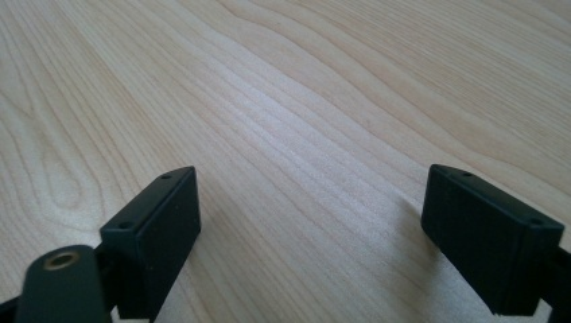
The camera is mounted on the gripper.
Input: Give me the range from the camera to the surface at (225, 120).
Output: 0.123 m.
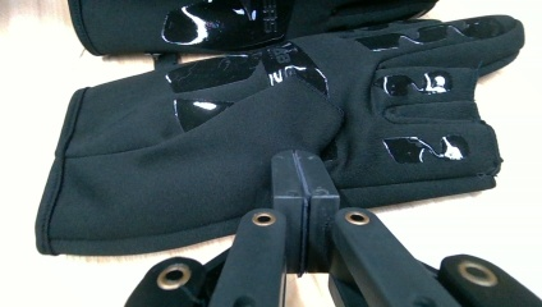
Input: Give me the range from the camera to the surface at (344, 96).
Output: 0.146 m.
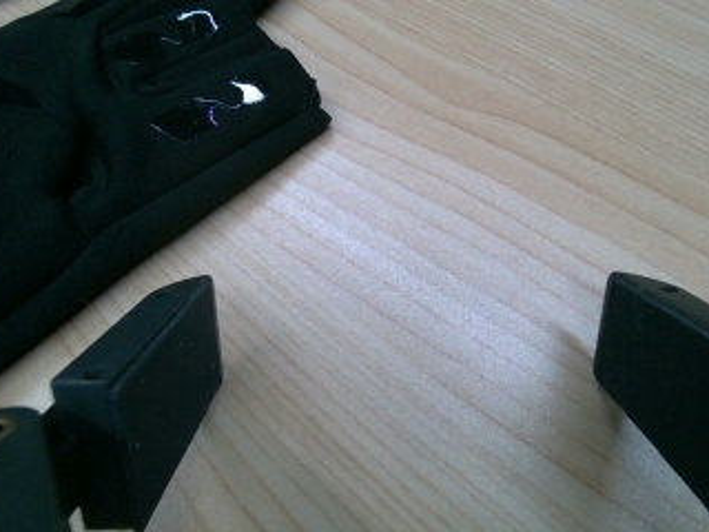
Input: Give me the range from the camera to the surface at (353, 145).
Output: 0.134 m.
